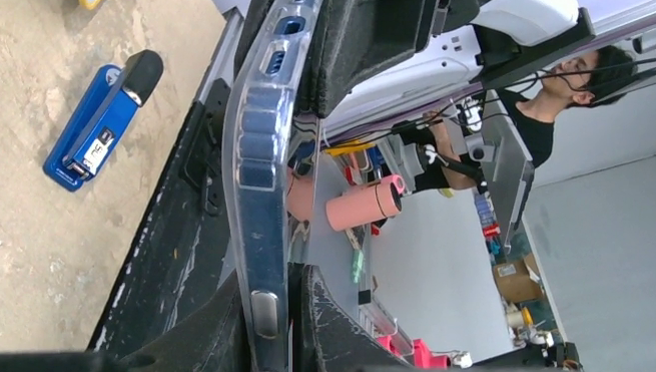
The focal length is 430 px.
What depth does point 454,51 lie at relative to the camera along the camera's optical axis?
19.41 inches

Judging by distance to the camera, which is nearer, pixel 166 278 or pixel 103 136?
pixel 103 136

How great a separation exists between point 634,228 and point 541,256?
1.973 ft

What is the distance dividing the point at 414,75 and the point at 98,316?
1.321 feet

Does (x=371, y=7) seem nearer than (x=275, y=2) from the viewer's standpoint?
No

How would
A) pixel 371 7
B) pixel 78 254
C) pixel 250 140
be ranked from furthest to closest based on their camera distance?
pixel 78 254
pixel 371 7
pixel 250 140

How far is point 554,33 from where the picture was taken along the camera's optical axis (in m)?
0.439

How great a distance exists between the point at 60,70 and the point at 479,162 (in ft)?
2.804

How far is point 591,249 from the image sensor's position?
3008 mm

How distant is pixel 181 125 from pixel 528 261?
2963 millimetres

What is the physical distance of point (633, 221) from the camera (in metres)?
3.004

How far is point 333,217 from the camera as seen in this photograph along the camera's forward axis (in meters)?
0.851

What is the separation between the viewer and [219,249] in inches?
19.51

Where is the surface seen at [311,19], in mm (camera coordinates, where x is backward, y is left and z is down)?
(-99, 4, -38)

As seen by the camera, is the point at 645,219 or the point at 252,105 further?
the point at 645,219

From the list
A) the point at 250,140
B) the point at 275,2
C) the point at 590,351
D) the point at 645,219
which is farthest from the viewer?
the point at 645,219

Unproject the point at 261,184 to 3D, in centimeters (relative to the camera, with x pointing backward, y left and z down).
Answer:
(-7.8, 1.2, 0.0)

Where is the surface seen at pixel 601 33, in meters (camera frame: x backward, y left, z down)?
(-0.737, -0.446, -0.248)

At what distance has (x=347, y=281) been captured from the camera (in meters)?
0.836

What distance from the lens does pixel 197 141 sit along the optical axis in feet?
1.690

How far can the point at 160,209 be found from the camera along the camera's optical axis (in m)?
0.433

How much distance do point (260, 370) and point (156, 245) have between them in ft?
1.144

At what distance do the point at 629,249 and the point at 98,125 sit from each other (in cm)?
341.4
